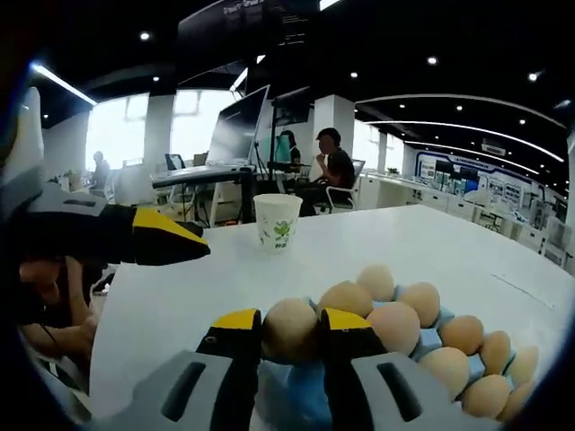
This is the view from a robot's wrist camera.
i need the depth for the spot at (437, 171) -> Approximately 4.20 meters.
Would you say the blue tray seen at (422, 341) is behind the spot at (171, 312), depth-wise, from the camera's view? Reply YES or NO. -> NO.
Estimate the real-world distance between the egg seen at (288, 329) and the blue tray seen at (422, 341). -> Approximately 0.09 meters.
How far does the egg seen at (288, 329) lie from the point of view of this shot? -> Approximately 0.09 meters.
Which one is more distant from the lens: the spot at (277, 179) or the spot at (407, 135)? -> The spot at (407, 135).
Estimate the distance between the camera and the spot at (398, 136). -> Approximately 5.15 meters.
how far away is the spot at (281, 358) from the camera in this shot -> Approximately 0.09 meters.
